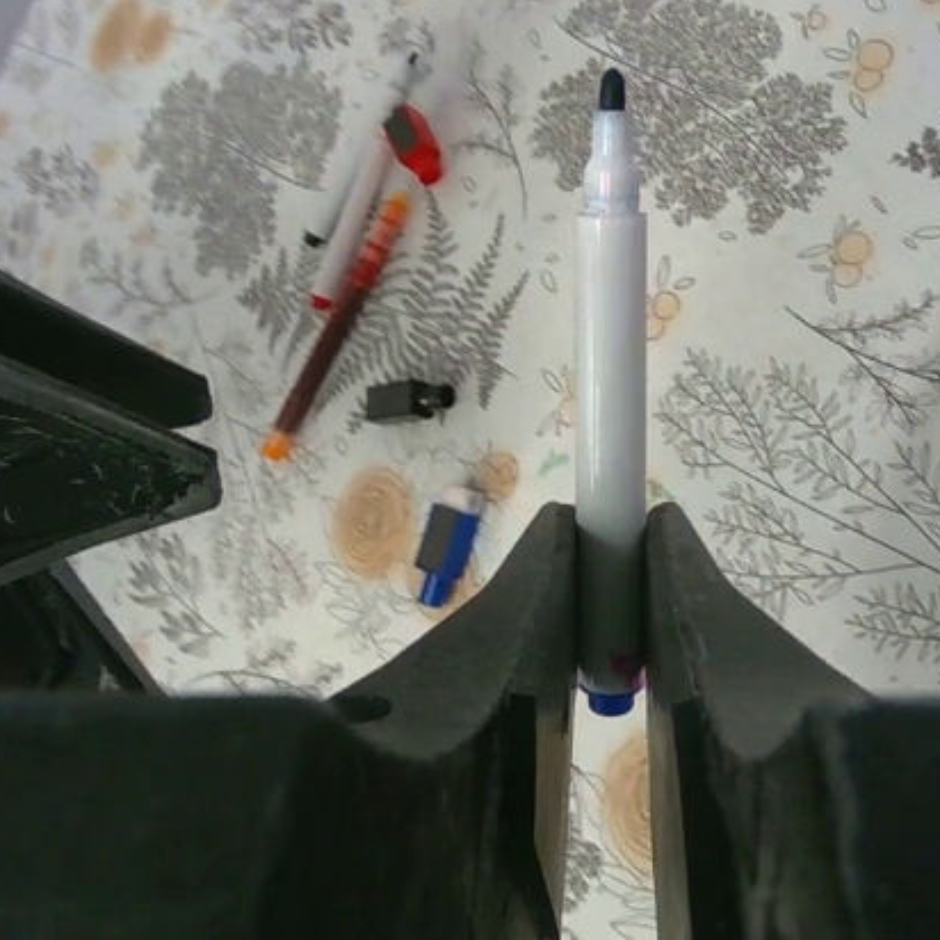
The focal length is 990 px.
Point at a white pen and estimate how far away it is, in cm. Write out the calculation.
Location: (341, 231)
Endpoints: (312, 291), (401, 62)
Size in the image = √((401 − 312)² + (291 − 62)²) = 246 px
True size ≈ 10.1 cm
Depth = focal length × true size ÷ size in the image = 990 × 10.1 ÷ 246 = 40.6 cm
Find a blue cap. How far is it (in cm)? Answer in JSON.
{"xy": [610, 699], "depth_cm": 13.0}
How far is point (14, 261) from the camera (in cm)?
54.6
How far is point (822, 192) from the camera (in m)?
0.288
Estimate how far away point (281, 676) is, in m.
0.363
